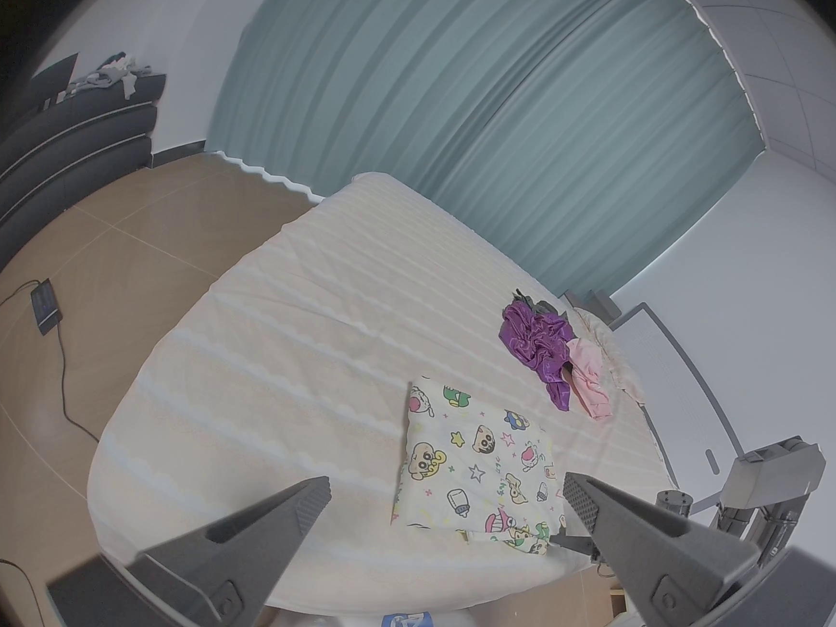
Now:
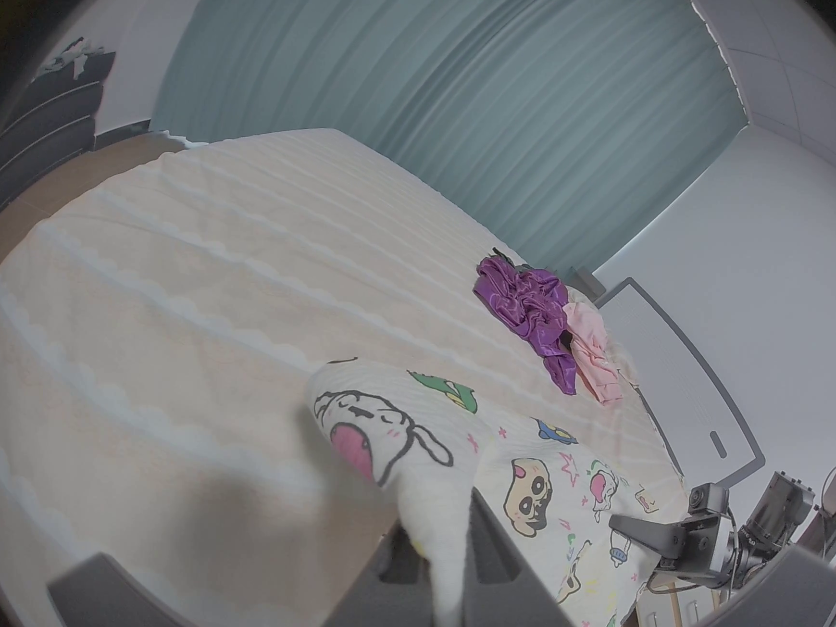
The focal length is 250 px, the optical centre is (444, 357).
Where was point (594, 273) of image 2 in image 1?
[611, 296]
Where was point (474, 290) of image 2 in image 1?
[499, 335]
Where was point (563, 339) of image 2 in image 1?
[565, 368]
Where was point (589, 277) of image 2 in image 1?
[606, 300]
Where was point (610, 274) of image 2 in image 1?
[626, 298]
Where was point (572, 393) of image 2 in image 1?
[566, 409]
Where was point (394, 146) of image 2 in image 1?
[433, 183]
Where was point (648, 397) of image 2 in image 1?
[652, 415]
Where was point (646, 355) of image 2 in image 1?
[653, 376]
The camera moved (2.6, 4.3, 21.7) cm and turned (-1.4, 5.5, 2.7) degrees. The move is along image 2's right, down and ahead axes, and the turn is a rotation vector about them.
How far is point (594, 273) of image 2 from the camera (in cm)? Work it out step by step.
Match in image 1: (611, 296)
Lens distortion: too large to triangulate
Depth ≈ 181.9 cm
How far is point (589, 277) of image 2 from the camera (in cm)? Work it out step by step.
Match in image 1: (606, 300)
Lens distortion: too large to triangulate
Depth ≈ 178.2 cm
